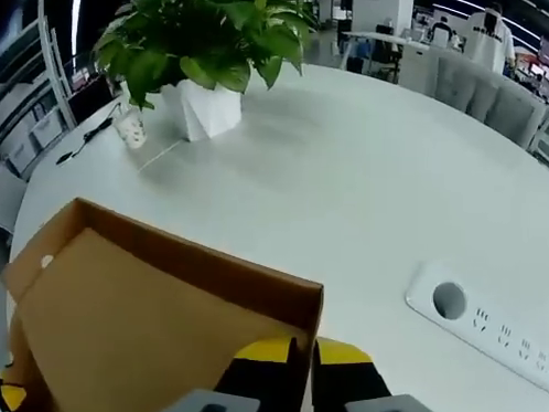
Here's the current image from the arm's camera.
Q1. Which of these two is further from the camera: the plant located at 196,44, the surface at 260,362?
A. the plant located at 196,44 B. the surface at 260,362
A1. A

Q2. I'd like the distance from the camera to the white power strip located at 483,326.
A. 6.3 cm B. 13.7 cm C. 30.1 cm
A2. B

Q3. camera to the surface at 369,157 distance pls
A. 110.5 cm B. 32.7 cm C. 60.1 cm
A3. B

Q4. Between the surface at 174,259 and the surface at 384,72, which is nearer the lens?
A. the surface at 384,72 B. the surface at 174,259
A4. B

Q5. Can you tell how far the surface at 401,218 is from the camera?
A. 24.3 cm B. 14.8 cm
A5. A

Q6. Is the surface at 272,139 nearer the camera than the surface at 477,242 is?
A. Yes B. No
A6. B

